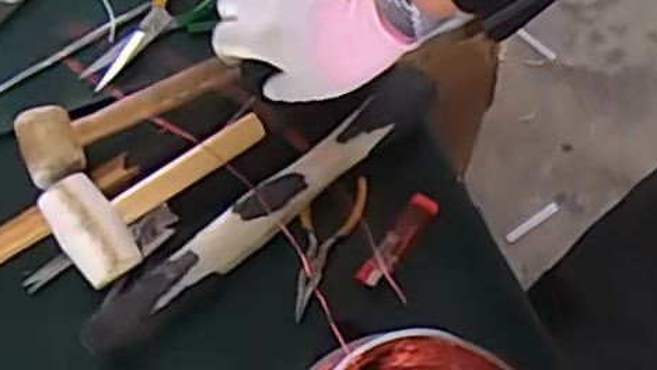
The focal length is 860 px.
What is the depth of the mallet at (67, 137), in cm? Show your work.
Edge pixels: (27, 172), (233, 65)
Physical size ≈ 18.4 cm
Size in pixels = sqrt((233 - 27)^2 + (172 - 65)^2) = 232 px
Distance from the camera = focal length * physical size / size in pixels = 860 * 18.4 / 232 = 68.2 cm
